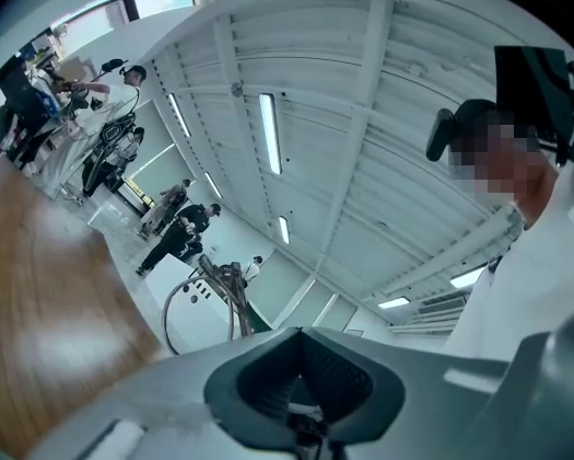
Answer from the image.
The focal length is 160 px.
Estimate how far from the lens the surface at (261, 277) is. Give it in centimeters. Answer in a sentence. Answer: The surface at (261, 277) lies at roughly 481.4 centimeters from the camera.
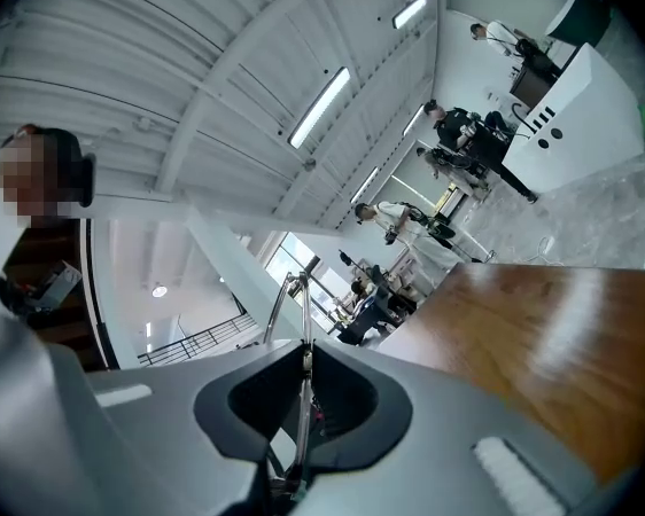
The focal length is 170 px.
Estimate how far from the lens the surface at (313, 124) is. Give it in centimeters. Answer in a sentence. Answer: The surface at (313, 124) lies at roughly 173.3 centimeters from the camera.
